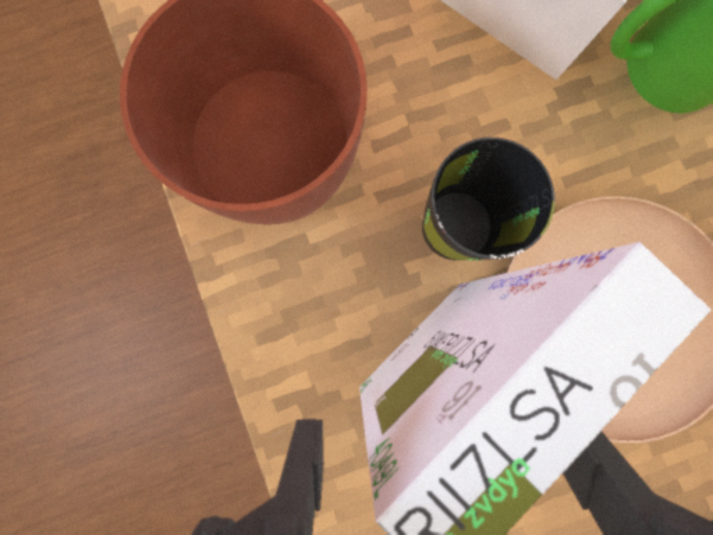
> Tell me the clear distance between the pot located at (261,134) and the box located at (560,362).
3.7 inches
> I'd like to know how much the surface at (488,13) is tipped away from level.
90°
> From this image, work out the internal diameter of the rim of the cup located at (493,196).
2.3 inches
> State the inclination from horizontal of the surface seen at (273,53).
81°
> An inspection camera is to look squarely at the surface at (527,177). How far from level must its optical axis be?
5°
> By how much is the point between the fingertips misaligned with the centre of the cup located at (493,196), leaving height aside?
4.1 inches
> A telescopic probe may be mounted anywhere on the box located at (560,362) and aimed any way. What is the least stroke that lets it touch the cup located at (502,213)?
0.3 inches
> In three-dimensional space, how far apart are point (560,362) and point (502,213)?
7.2 inches
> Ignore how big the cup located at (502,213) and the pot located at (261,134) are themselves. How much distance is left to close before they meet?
1.7 inches
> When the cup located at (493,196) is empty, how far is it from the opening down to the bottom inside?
3.0 inches
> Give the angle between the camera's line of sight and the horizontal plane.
85°
